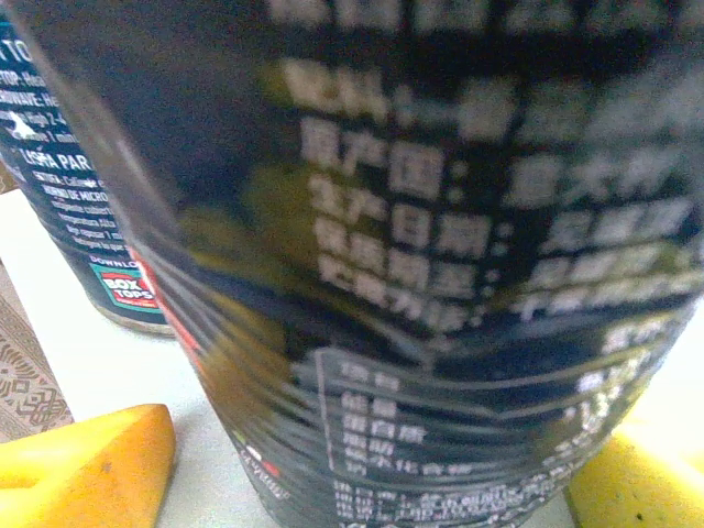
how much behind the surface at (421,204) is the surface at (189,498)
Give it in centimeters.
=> 5.6 centimetres.
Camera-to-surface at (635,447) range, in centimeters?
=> 6.8 centimetres.
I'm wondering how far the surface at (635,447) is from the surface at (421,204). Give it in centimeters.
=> 6.1 centimetres.
